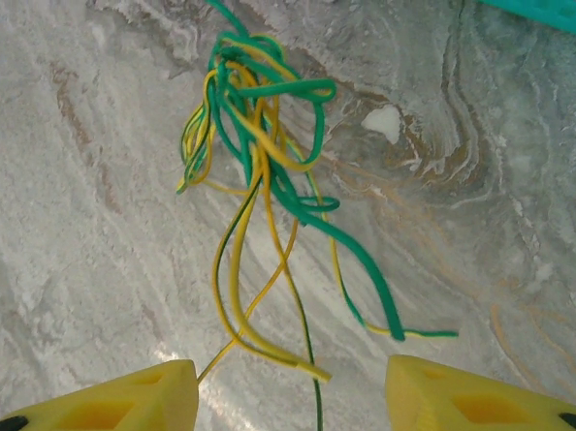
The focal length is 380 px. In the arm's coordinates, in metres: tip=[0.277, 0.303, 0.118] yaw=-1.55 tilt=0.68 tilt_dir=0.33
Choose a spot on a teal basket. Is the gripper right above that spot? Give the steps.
Teal basket: at (573, 16)
Where the gripper would land: (338, 341)
Gap right in the picture ≈ 0.112 m
Gap up in the picture ≈ 0.141 m
Picture right, in the arm's axes = (cos(yaw), sin(yaw)) = (cos(-1.55), sin(-1.55)) = (0.021, -1.000)
Picture up, in the arm's axes = (-sin(yaw), cos(yaw)) = (1.000, 0.021)
Move = gap right × picture right + gap up × picture up = 0.112 × (0.021, -1.000) + 0.141 × (1.000, 0.021) = (0.143, -0.109) m
New position = tip + move = (0.277, 0.303) + (0.143, -0.109) = (0.420, 0.194) m
Distance to move = √(0.143² + (-0.109)²) = 0.180 m
Lined up (within 0.02 m)? 0.180 ≥ 0.02, so no
